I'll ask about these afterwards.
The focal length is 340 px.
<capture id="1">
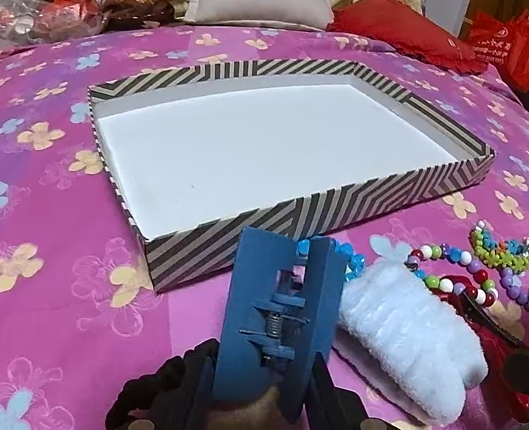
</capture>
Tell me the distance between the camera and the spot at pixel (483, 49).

~103.4 cm

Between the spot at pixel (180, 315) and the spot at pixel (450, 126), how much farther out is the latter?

~15.8 cm

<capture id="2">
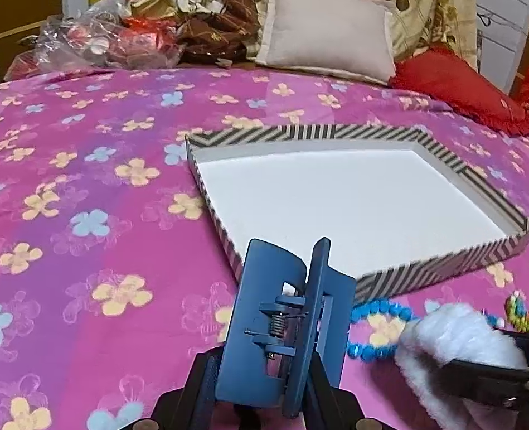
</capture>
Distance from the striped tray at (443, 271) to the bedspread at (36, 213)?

~37.7 cm

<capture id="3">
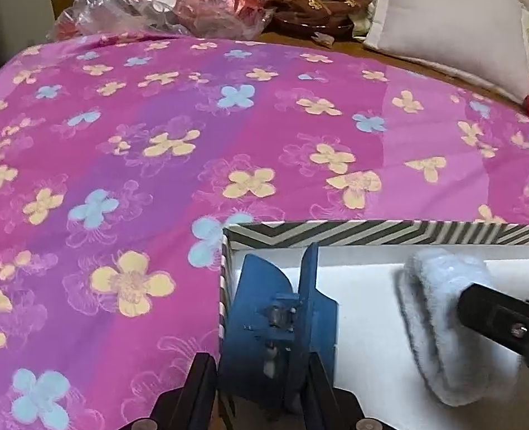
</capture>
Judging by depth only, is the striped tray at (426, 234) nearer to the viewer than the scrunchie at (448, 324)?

no

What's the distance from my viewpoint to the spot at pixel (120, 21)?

~52.5 cm

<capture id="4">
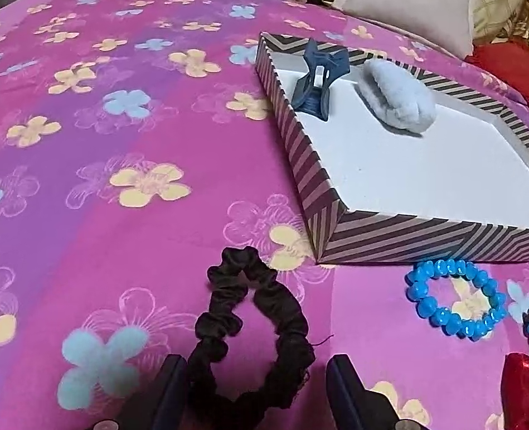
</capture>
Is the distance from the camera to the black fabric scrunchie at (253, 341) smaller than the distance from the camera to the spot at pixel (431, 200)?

yes

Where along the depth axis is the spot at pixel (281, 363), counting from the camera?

~11.4 cm

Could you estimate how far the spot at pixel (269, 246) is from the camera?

~16.5 cm

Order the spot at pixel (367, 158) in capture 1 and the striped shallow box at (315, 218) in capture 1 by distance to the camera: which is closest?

the striped shallow box at (315, 218) in capture 1

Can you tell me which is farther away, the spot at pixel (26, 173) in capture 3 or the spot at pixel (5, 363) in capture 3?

the spot at pixel (26, 173) in capture 3

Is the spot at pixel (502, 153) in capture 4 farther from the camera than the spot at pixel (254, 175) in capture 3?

yes

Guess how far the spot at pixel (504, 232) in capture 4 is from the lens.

~15.8 cm

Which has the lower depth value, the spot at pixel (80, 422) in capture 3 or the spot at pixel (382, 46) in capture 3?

the spot at pixel (80, 422) in capture 3

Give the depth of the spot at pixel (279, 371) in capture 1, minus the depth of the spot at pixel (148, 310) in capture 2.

-11.2 cm

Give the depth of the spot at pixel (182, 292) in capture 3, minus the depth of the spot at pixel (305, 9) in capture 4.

-36.4 cm

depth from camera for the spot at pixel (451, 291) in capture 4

~16.8 cm

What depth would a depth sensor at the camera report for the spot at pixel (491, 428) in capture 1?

~12.8 cm

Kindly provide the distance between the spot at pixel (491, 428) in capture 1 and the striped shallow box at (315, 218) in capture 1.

~15.8 cm

